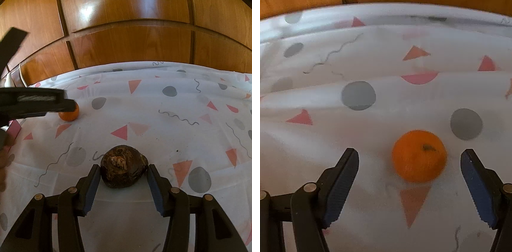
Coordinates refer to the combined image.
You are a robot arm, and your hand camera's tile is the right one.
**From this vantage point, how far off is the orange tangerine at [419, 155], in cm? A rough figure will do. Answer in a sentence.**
The camera sees the orange tangerine at [419, 155] at a depth of 11cm.

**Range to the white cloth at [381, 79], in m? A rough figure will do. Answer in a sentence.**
The camera is separated from the white cloth at [381, 79] by 0.16m.

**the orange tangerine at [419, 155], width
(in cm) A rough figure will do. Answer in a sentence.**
A gripper closing on the orange tangerine at [419, 155] needs an opening of about 4cm.

